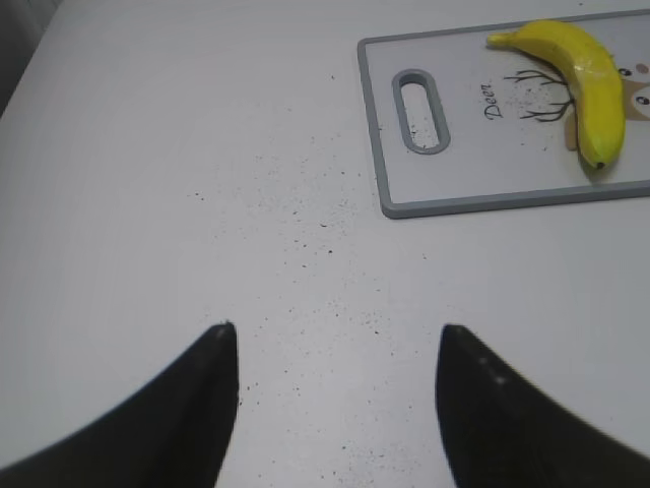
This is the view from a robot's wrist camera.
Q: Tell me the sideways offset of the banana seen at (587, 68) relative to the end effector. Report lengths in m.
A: 0.214 m to the right
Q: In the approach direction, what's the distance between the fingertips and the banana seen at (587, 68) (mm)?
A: ~342 mm
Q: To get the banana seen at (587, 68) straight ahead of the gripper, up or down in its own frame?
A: up
